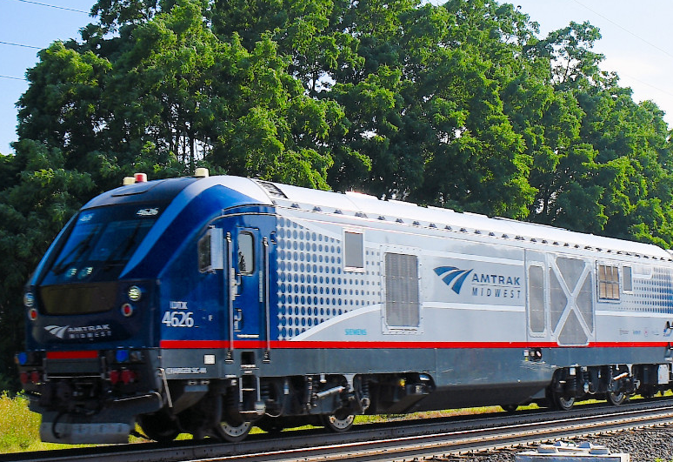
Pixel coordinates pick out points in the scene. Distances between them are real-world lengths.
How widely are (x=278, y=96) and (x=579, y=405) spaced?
12059 mm

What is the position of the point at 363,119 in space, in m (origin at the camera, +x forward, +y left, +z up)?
(35.06, -0.95, 3.96)

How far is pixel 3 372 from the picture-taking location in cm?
2775

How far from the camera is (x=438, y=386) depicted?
16790 millimetres

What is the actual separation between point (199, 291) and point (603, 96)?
42317mm

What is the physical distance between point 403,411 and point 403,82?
2226cm

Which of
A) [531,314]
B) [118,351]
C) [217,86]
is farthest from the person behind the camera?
[217,86]

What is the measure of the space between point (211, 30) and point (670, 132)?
40.8m

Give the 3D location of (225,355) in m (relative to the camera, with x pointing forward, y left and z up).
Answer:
(13.31, 1.49, -1.68)

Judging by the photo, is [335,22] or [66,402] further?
[335,22]

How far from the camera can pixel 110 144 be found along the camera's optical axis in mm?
26945

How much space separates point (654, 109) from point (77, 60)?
47215 mm

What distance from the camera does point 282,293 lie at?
46.1 feet

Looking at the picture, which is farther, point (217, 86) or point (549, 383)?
point (217, 86)

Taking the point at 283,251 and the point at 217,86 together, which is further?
the point at 217,86

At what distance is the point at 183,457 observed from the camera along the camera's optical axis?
13.0 meters

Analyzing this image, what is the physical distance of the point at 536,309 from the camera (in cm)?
1934

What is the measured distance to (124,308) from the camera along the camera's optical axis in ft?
41.9

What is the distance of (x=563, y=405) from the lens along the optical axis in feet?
70.2

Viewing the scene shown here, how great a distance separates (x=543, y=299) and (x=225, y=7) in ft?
61.7

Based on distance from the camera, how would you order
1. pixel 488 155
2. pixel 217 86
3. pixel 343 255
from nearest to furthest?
pixel 343 255 → pixel 217 86 → pixel 488 155

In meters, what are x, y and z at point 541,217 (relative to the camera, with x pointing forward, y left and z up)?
(43.12, -9.04, 0.62)

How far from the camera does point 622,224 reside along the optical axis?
150 ft
